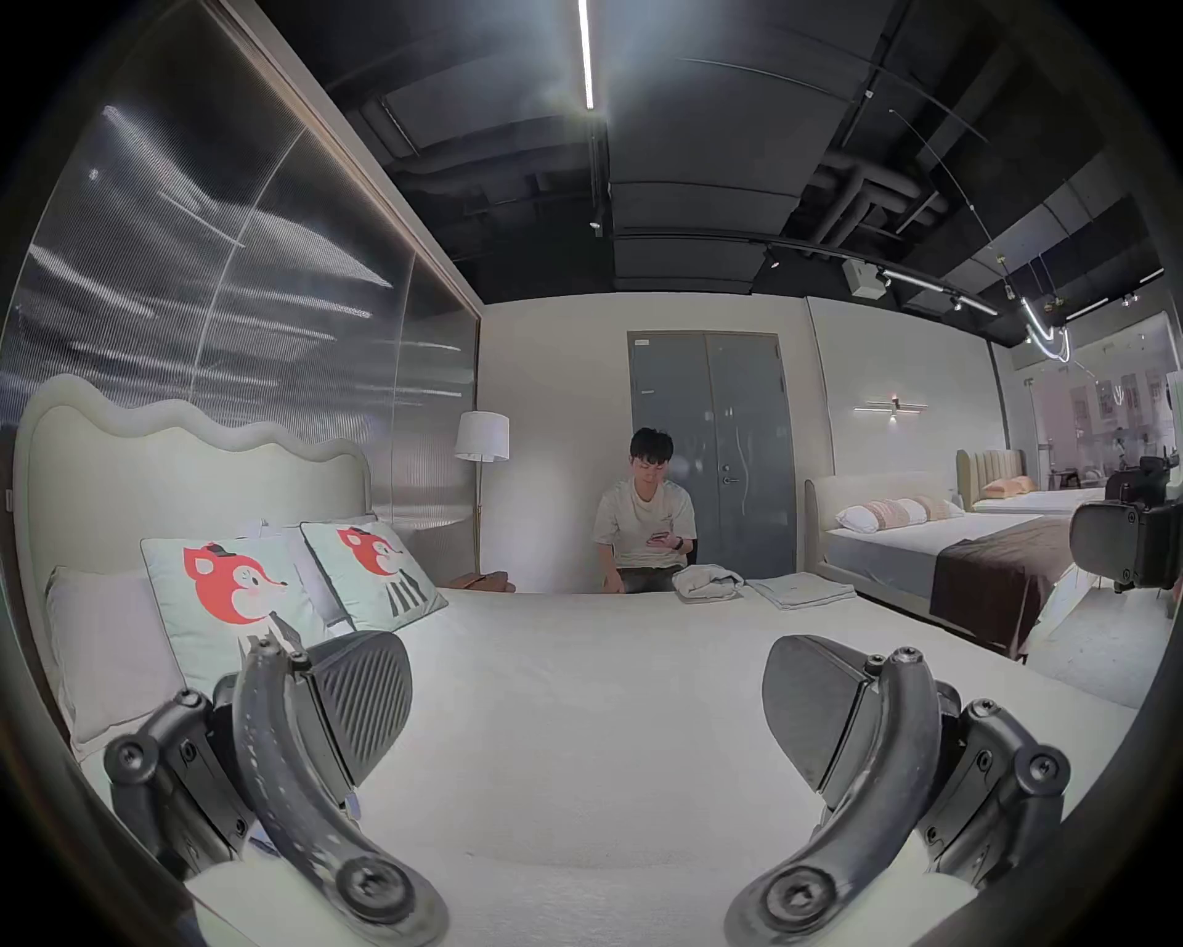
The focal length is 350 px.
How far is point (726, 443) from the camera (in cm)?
283.0
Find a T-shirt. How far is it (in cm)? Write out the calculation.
Pixel: (626, 521)
Edge pixels: (595, 520), (695, 526)
Span in the image = sqrt((695 - 595)**2 + (526 - 520)**2) = 100 px
Actual span ~ 49.5 cm
Distance from the camera = focal length * actual span / span in the image = 350 * 49.5 / 100 = 173.2 cm
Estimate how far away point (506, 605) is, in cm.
114.3
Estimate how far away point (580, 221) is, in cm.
294.2
